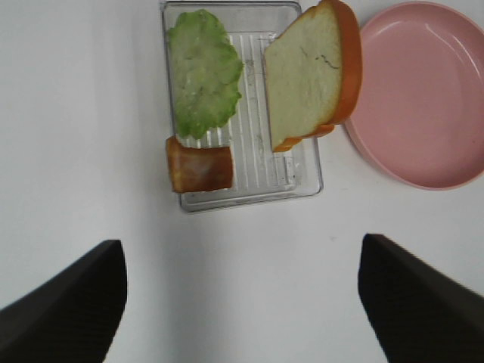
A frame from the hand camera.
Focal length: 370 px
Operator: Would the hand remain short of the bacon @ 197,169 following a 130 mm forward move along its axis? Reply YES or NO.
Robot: YES
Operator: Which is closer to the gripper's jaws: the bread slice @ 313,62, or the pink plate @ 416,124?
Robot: bread slice
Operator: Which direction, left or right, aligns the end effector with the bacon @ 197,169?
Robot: left
